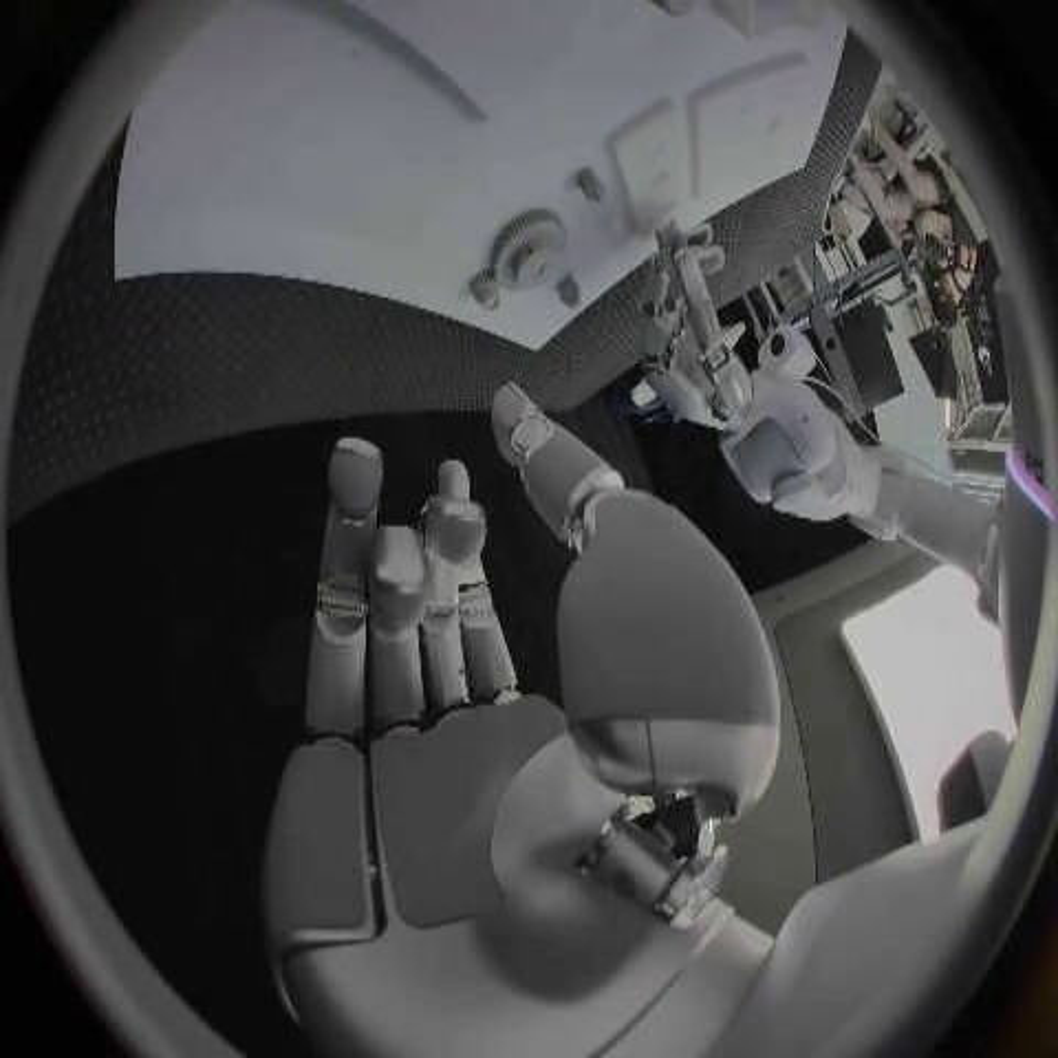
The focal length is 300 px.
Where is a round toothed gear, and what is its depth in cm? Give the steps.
Position in the image: (530, 252)
Opposite edges: (529, 212), (529, 287)
Span in pixels = 287 - 212 = 75 px
True span ≈ 4.6 cm
Distance from the camera = focal length × true span / span in pixels = 300 × 4.6 / 75 = 18.4 cm
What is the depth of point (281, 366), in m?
0.157
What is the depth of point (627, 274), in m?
0.276
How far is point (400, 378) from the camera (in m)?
0.262
